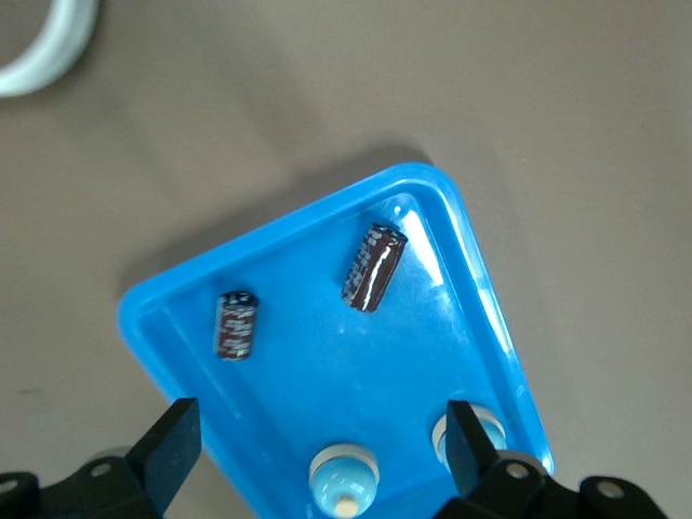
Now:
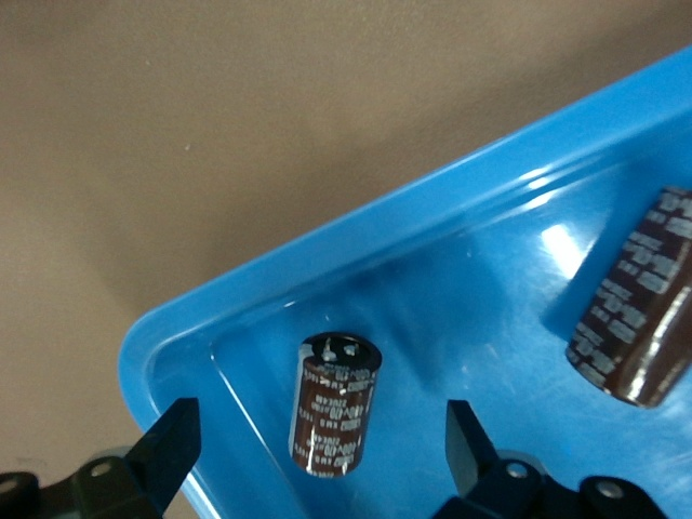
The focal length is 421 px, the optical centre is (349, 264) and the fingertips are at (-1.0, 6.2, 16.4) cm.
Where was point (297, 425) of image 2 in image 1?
[219, 336]
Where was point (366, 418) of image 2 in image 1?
[253, 330]
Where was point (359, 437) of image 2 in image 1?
[250, 339]
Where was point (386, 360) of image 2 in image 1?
[262, 303]
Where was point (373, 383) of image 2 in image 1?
[256, 312]
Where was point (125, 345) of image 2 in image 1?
[122, 304]
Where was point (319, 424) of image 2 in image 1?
[230, 333]
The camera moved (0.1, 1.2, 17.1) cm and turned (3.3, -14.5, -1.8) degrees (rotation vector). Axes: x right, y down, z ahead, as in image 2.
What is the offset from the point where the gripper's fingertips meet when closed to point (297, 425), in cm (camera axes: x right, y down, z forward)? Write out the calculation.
Match in image 1: (219, 336)
Lens distortion: small
With the camera's turn undone = (219, 336) rotated by (-3.3, 14.5, 1.8) degrees = (326, 355)
Shift in y = 355 − 425 = -70 px
Pixels from centre = 355 − 264 = 91 px
Depth = (focal length × move down − pixels from centre × move ahead) / shift = (421 × 1.2 − 91 × 17.1) / (-70) = (505.2 − 1556.1) / (-70) = -1050.9 / (-70) = 15.0 cm
Right of the camera = (x − centre x) × depth / focal length = (297 − 349) × 15.0 / 421 = -1.9 cm
Down from the camera = (y − centre y) × depth / focal length = (425 − 264) × 15.0 / 421 = 5.7 cm
Offset = (right, down, depth) − fingertips = (-1.9, 5.7, 15.0) − (-1.0, 6.2, 16.4) = (-0.9, -0.5, -1.4) cm
Between the fingers? yes
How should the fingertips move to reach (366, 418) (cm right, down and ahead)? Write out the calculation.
Match in image 1: (253, 330)
Lens distortion: small
With the camera's turn undone = (253, 330) rotated by (-3.3, 14.5, 1.8) degrees = (358, 352)
Shift in y = 352 − 418 = -66 px
Pixels from centre = 352 − 264 = 88 px
Depth = (focal length × move down − pixels from centre × move ahead) / shift = (421 × 1.2 − 88 × 17.1) / (-66) = (505.2 − 1504.8) / (-66) = -999.6 / (-66) = 15.1 cm
Right of the camera = (x − centre x) × depth / focal length = (366 − 349) × 15.1 / 421 = 0.6 cm
Down from the camera = (y − centre y) × depth / focal length = (418 − 264) × 15.1 / 421 = 5.5 cm
Offset = (right, down, depth) − fingertips = (0.6, 5.5, 15.1) − (-1.0, 6.2, 16.4) = (1.6, -0.7, -1.3) cm
Between the fingers? yes
